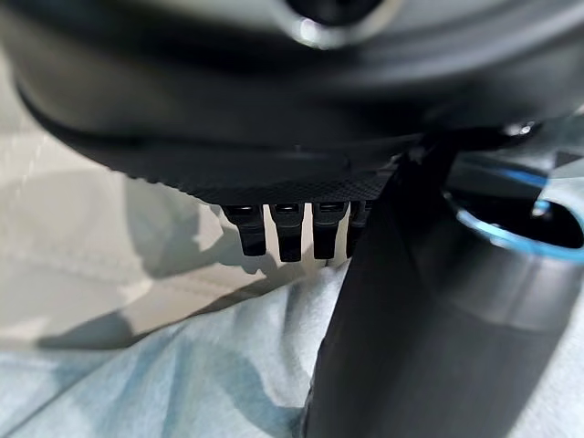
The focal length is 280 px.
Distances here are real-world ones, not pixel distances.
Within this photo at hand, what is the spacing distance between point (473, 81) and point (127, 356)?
159 millimetres

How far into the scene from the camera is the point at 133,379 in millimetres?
126

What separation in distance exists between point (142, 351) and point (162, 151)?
107 mm

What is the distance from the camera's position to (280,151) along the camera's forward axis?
0.06m

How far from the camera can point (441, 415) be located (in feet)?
0.21

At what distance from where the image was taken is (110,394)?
0.414 feet

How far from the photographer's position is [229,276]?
0.16 m

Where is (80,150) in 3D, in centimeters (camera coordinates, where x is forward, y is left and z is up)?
(6.6, 5.4, 1.9)

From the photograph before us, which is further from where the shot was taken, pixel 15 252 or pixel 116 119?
pixel 15 252

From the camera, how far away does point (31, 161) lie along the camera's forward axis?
0.15 metres

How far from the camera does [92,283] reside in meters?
0.15

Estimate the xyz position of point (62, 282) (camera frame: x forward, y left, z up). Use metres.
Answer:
(0.154, 0.135, -0.030)

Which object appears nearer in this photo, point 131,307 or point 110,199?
point 131,307

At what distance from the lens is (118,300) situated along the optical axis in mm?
144

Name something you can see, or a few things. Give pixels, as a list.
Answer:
- grey cloth [182,365]

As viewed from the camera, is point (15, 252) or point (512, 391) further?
point (15, 252)

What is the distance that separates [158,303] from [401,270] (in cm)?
13.2
